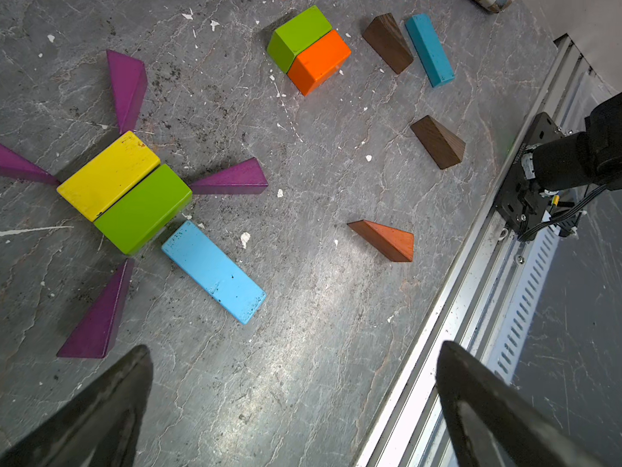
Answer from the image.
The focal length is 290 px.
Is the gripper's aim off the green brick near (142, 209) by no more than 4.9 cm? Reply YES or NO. NO
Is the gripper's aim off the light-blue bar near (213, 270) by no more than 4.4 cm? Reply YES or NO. NO
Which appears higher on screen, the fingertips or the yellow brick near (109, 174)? the yellow brick near (109, 174)
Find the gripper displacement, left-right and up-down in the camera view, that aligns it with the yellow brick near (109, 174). left by 12.7 cm, then up by 1.4 cm
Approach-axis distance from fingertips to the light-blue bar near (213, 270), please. 11.4 cm
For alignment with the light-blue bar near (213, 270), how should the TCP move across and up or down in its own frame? left by 6.2 cm, then down by 5.8 cm
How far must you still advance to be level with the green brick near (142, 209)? 11.5 cm
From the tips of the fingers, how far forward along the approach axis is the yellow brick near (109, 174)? 12.2 cm
